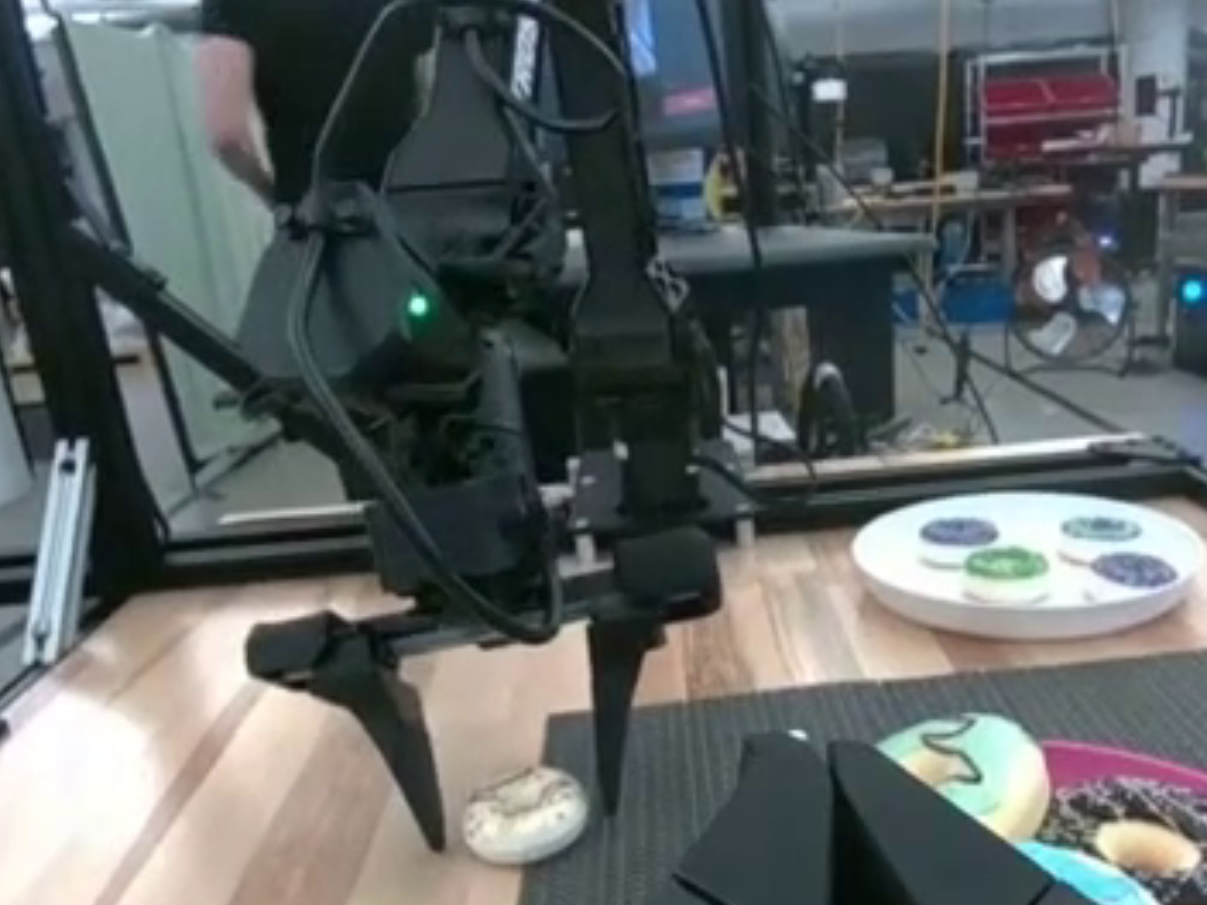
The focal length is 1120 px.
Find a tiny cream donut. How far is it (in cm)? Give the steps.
Location: (526, 817)
Edge pixels: (463, 838), (587, 797)
Size in pixels = sqrt((587 - 463)^2 + (838 - 797)^2) = 131 px
Actual size ≈ 4.9 cm
Depth = focal length * actual size / size in pixels = 1120 * 4.9 / 131 = 41.9 cm
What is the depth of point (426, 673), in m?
0.590
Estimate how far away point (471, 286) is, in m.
0.433
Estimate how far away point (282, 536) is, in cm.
78.3
